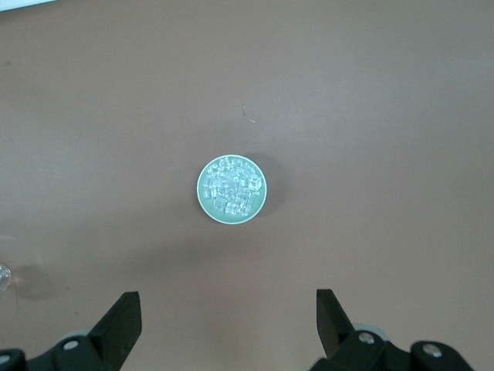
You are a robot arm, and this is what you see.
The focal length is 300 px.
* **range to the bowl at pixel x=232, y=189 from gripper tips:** 43.6 cm
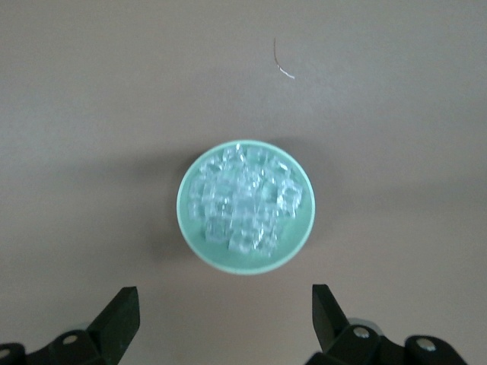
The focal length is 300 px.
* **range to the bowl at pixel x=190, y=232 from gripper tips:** 14.4 cm
